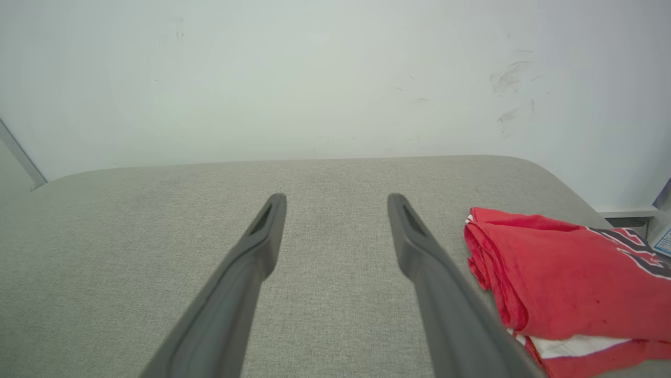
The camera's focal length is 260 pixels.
Which is at less depth: the surface at <83, 71> or the surface at <83, 159>?
surface at <83, 71>
Let me know the depth of the surface at <195, 146>. (in inches) Number only.
28.6
What depth would a depth sensor at the camera report for the surface at <436, 213> (inches)? Number only.
13.8
Which is nearer to us in this shot, the surface at <74, 115> or the surface at <321, 336>?
surface at <321, 336>
Depth reading at the surface at <212, 109> (inches)? Number only.
26.2
